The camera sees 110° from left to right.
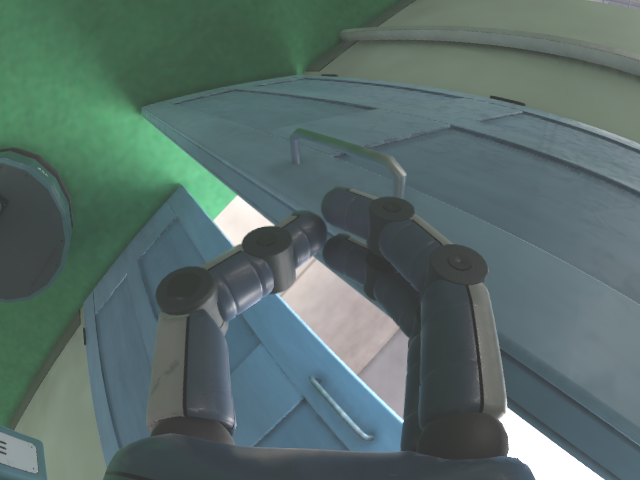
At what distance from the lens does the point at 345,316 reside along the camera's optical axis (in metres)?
2.413

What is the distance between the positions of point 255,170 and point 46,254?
3.354 ft

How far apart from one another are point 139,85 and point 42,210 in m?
0.578

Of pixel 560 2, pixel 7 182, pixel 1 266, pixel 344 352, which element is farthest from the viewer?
pixel 344 352

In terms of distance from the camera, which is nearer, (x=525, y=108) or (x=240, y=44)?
(x=525, y=108)

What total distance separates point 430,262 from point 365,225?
2.7 centimetres

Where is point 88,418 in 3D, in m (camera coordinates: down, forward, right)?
(0.582, 0.791, -0.755)

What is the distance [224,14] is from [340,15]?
0.591 metres

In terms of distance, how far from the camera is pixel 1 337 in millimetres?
992

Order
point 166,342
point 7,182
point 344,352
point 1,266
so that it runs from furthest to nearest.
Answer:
point 344,352 → point 1,266 → point 7,182 → point 166,342

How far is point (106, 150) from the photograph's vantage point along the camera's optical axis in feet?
3.487

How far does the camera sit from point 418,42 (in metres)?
1.107

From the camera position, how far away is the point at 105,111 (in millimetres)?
998

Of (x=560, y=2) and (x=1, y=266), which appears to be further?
(x=560, y=2)

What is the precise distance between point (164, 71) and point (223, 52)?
0.834ft

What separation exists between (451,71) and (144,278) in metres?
1.227

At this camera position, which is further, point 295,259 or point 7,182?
point 7,182

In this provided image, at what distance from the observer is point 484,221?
0.710 ft

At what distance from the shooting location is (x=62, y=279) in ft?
3.699

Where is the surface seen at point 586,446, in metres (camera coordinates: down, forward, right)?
(0.095, 0.097, 0.123)

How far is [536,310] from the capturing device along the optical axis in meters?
0.141

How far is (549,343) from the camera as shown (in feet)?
0.403

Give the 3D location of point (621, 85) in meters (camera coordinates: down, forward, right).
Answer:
(-0.405, 0.548, 0.790)
